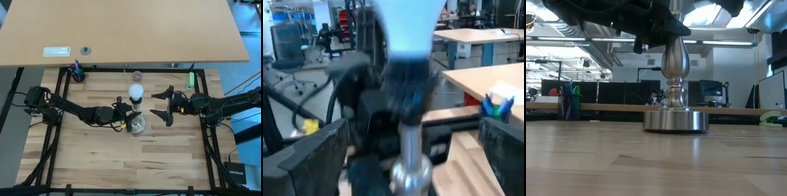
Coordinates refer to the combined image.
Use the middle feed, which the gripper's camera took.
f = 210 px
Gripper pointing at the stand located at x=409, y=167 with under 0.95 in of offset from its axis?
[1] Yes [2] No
2
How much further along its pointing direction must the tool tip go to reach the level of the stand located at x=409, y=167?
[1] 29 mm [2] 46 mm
2
